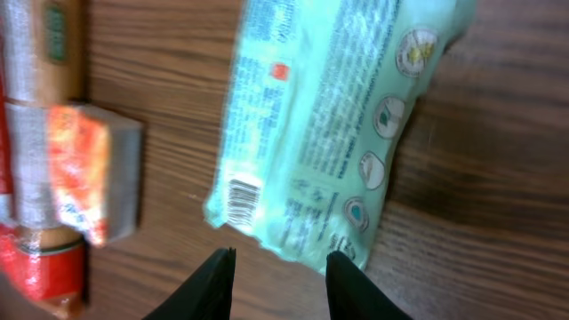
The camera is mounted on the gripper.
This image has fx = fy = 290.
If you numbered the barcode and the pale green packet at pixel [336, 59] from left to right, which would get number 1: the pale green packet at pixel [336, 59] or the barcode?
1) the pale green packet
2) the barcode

2) the barcode

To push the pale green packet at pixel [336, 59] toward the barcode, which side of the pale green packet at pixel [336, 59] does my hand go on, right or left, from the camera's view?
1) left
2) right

2) right

